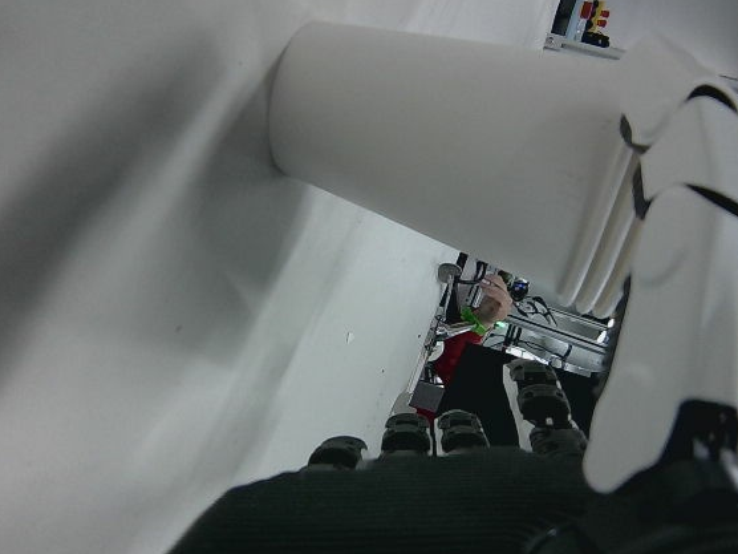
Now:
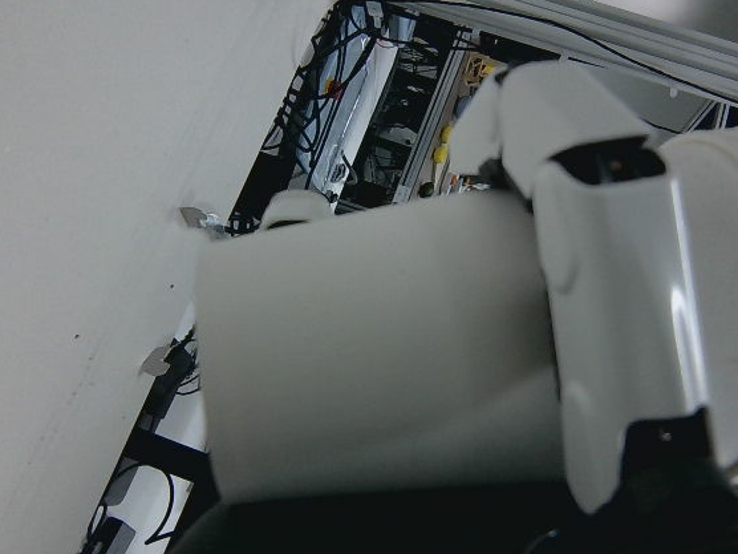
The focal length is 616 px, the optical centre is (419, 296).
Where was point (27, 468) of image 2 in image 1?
hidden
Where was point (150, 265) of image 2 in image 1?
[418, 313]
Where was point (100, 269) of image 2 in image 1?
[404, 311]
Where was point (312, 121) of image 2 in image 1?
hidden
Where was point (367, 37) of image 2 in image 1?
hidden
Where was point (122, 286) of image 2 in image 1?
[406, 330]
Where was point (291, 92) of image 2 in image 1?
hidden
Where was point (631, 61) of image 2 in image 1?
out of view
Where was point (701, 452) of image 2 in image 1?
on the gripper
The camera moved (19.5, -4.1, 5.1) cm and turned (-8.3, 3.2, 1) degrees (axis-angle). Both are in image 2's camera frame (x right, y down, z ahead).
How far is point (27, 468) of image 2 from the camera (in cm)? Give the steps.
Match in image 1: hidden, so can't triangulate
Depth by eye ≈ 44.5 cm
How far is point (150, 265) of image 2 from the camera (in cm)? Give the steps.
Match in image 1: (418, 313)
Lens distortion: small
Without the rotation = (418, 313) rotated by (8.3, -3.2, -1) degrees = (383, 224)
Disparity in x = 383 − 150 = 233 px
Pixels from centre = 383 − 419 = -36 px
Depth = (focal length × move right − pixels from centre × move ahead) / disparity = (616 × 19.5 − (-36) × 5.1) / 233 = (12012 − (-183.6)) / 233 = 12195.6 / 233 = 52.3 cm
